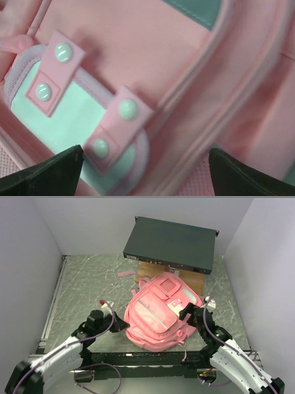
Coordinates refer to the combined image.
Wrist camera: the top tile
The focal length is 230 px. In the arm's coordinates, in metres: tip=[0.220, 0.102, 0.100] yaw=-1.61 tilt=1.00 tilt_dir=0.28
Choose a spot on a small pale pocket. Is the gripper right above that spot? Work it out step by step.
Small pale pocket: at (74, 119)
Where the gripper would land: (144, 151)
Gap right in the image ≈ -0.043 m
Gap up in the image ≈ 0.021 m
Image right, in the arm's axes = (cos(yaw), sin(yaw)) = (cos(-1.61), sin(-1.61)) = (-0.039, -0.999)
Image up, in the arm's axes = (-sin(yaw), cos(yaw)) = (0.999, -0.039)
Move = gap right · image right + gap up · image up = -0.043 · (-0.039, -0.999) + 0.021 · (0.999, -0.039) = (0.023, 0.042) m
New position = tip + move = (0.220, 0.102) + (0.023, 0.042) = (0.243, 0.144) m
Length of the move = √(0.023² + 0.042²) = 0.048 m
Lined up (within 0.02 m)? 0.048 ≥ 0.02, so no
